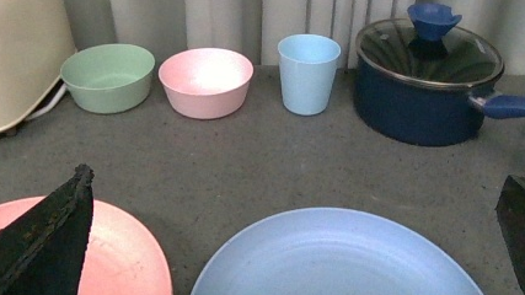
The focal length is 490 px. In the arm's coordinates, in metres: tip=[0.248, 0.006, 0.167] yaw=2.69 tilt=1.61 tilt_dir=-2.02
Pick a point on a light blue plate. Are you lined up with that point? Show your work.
Light blue plate: pixel (314, 288)
Spot straight below the gripper: below the image
Offset right in the image ≈ 0.034 m
Offset up in the image ≈ 0.192 m
Image right, in the arm's axes = (cos(yaw), sin(yaw)) = (cos(2.69), sin(2.69)) = (-0.900, 0.436)
Image up, in the arm's axes = (-sin(yaw), cos(yaw)) = (-0.436, -0.900)
Move = offset right × image right + offset up × image up = 0.034 × (-0.900, 0.436) + 0.192 × (-0.436, -0.900) = (-0.114, -0.158) m
New position = tip + move = (0.248, 0.006) + (-0.114, -0.158) = (0.134, -0.152) m
Length of the move = √((-0.114)² + (-0.158)²) = 0.195 m
Lined up (within 0.02 m)? 0.195 ≥ 0.02, so no
